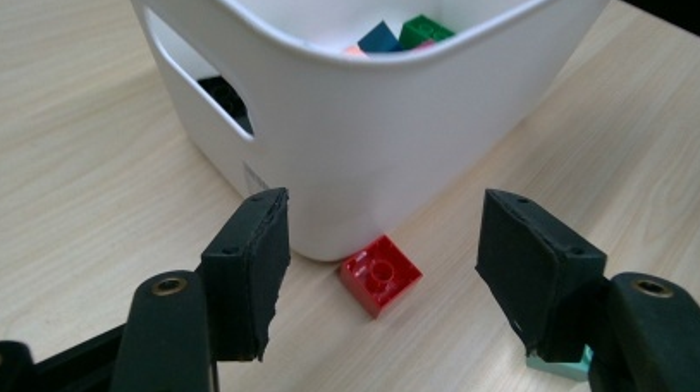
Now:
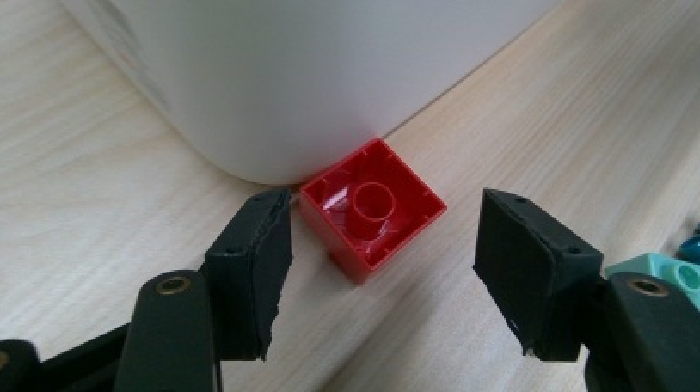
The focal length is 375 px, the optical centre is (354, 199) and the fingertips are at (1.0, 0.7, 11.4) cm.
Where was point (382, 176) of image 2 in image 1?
[387, 257]
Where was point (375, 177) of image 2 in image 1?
[383, 257]
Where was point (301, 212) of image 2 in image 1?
[340, 277]
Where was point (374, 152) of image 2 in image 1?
[382, 243]
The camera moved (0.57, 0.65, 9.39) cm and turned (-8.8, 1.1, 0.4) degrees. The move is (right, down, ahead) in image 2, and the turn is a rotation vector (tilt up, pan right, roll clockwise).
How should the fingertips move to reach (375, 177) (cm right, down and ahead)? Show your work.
Match in image 1: (383, 257)
Lens distortion: small
Without the rotation = (383, 257) rotated by (8.8, -1.1, -0.4) degrees = (376, 199)
Disparity in y = 199 - 177 = 22 px
Pixels from centre = 199 - 199 = 0 px
Depth = (focal length * move down - pixels from centre * move ahead) / disparity = (375 * 0.65 - 0 * 9.39) / 22 = (243.75 - 0) / 22 = 243.75 / 22 = 11.1 cm
Right of the camera = (x - centre x) * depth / focal length = (375 - 354) * 11.1 / 375 = 0.6 cm
Down from the camera = (y - centre y) * depth / focal length = (177 - 199) * 11.1 / 375 = -0.7 cm
From the fingertips = (right, down, depth) - fingertips = (0.6, -0.7, 11.1) - (1.0, 0.7, 11.4) = (-0.4, -1.4, -0.3) cm
Would the fingertips close on that exact spot? maybe
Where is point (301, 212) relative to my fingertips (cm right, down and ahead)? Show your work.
Match in image 1: (340, 277)
Lens distortion: small
Without the rotation = (340, 277) rotated by (8.8, -1.1, -0.4) degrees = (333, 218)
Disparity in x = 333 - 301 = 32 px
Pixels from centre = 333 - 354 = -21 px
Depth = (focal length * move right - pixels from centre * move ahead) / disparity = (375 * 0.57 - (-21) * 9.39) / 32 = (213.75 - (-197.19)) / 32 = 410.94 / 32 = 12.8 cm
Right of the camera = (x - centre x) * depth / focal length = (301 - 354) * 12.8 / 375 = -1.8 cm
Down from the camera = (y - centre y) * depth / focal length = (212 - 199) * 12.8 / 375 = 0.4 cm
From the fingertips = (right, down, depth) - fingertips = (-1.8, 0.4, 12.8) - (1.0, 0.7, 11.4) = (-2.8, -0.3, 1.4) cm
Would the fingertips close on that exact spot? maybe
